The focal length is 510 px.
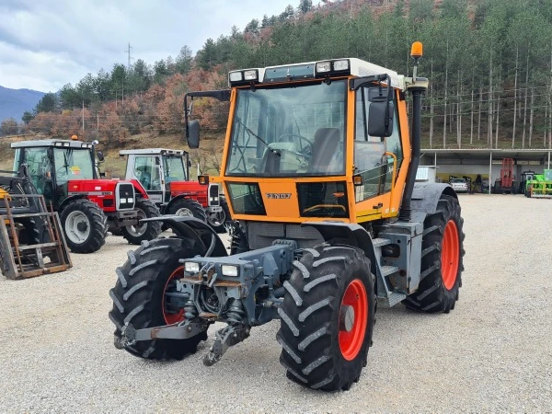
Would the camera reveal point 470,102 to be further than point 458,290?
Yes

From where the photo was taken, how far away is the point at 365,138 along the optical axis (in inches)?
190

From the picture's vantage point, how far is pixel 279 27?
60723mm

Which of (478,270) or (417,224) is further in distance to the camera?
(478,270)

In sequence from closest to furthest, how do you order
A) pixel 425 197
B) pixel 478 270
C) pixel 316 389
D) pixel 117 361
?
pixel 316 389 < pixel 117 361 < pixel 425 197 < pixel 478 270

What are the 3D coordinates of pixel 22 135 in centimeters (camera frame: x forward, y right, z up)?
(5779, -2760, 780)

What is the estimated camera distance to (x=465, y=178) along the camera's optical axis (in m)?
41.2

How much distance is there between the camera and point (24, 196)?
31.4 feet

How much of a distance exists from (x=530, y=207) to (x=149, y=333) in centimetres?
2482

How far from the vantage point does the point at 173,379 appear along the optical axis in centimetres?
426

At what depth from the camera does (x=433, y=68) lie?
4719cm

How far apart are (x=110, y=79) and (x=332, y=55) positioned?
36830 millimetres

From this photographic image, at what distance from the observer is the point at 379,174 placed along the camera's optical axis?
202 inches

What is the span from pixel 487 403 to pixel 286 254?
202 cm

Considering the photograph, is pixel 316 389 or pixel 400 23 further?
pixel 400 23

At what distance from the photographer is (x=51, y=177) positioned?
1239 cm

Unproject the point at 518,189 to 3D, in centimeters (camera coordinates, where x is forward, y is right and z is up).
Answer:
(4017, 1975, 147)

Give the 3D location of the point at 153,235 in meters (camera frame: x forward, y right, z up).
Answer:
(12.70, -2.99, -0.71)

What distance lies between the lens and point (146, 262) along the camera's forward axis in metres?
4.47

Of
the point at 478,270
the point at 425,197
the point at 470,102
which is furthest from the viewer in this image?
the point at 470,102

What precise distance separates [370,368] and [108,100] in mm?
70172

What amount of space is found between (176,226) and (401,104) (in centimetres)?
294

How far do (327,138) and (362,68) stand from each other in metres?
0.76
